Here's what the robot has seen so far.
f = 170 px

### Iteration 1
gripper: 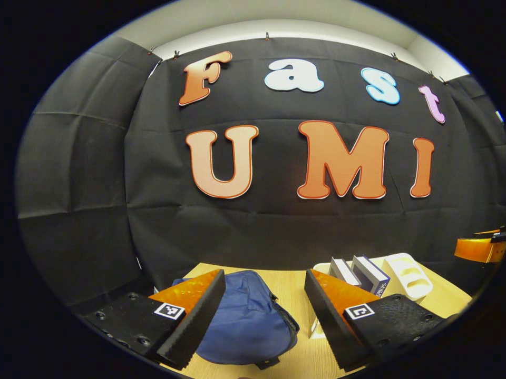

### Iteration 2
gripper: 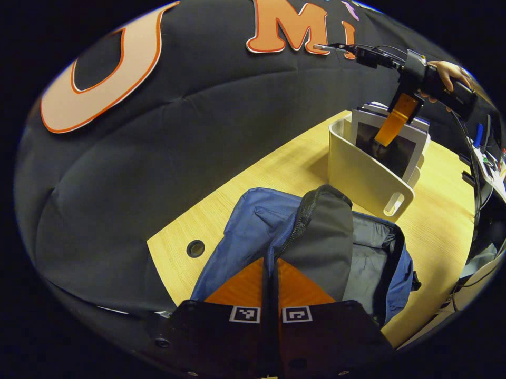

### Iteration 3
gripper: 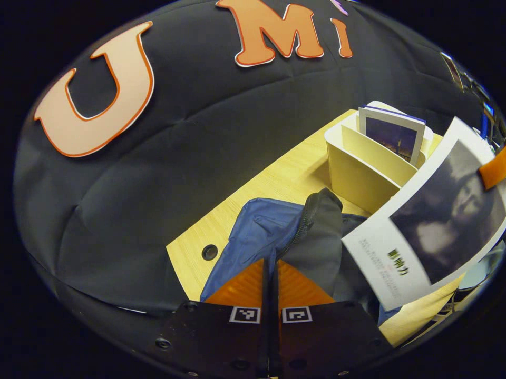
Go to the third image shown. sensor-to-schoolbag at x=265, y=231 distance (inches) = 13.2
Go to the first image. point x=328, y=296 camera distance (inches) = 3.4
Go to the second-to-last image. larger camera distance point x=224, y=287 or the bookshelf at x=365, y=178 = bookshelf at x=365, y=178
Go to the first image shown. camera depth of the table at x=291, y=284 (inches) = 23.3
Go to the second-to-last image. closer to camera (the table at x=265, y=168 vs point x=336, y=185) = point x=336, y=185
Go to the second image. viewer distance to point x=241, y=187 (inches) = 20.7
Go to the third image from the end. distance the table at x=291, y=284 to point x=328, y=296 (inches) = 25.1
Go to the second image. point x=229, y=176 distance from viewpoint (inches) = 21.4
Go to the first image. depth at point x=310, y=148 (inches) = 22.5
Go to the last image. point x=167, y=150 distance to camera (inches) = 13.9
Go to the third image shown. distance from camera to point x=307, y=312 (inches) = 2.3
